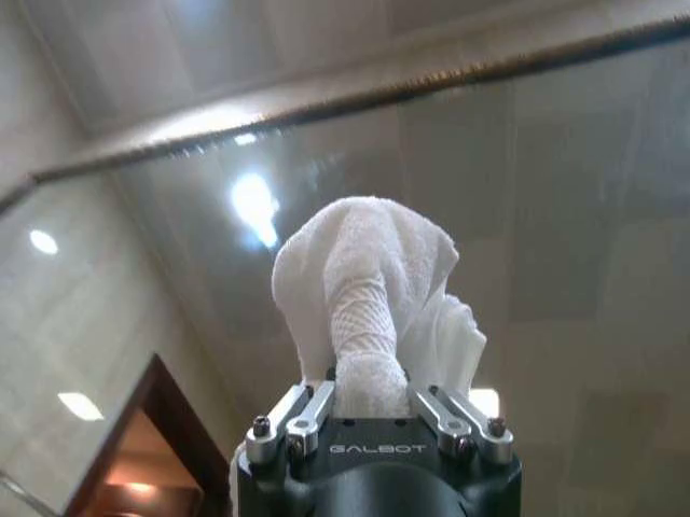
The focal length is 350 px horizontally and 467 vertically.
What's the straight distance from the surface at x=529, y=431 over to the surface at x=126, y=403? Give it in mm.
1482 mm
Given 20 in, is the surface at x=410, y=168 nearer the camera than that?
no
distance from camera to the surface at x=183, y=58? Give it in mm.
942 mm
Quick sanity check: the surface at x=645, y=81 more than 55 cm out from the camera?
yes
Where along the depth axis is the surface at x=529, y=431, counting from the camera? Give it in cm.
137.2 cm
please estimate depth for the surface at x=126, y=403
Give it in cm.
115.1 cm
